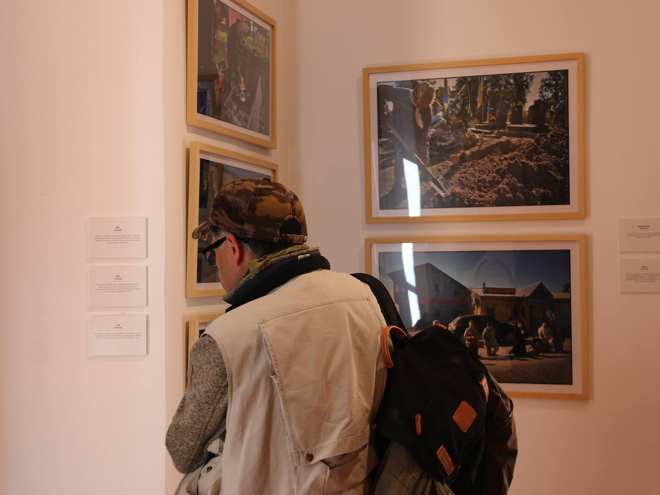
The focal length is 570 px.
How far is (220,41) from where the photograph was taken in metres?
2.47

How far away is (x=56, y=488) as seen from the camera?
2.22 metres

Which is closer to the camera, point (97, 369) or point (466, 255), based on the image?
point (97, 369)

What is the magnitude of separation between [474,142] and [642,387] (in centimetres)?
140

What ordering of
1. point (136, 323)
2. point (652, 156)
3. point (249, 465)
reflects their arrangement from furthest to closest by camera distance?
point (652, 156) → point (136, 323) → point (249, 465)

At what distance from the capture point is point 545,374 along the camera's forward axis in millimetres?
2715

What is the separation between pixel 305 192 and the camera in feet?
9.94

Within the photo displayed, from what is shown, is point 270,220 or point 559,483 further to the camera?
point 559,483

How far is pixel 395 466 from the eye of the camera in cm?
134

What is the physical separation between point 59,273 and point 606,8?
2721mm

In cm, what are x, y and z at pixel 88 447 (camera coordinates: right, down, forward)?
(-94, 78, 222)

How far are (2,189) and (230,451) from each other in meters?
1.62

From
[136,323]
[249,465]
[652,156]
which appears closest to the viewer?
[249,465]

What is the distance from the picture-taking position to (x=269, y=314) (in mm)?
1315

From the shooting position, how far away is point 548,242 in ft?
8.88

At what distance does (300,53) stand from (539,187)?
143 centimetres

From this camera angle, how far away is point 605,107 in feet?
8.81

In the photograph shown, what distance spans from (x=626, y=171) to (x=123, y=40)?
2291 mm

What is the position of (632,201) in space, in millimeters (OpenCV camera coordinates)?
(1417, -217, 2647)

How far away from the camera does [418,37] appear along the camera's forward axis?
9.50ft

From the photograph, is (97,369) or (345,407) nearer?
(345,407)

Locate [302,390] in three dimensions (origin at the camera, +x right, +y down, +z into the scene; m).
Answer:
(-0.06, 0.33, 1.30)

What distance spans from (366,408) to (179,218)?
123 cm
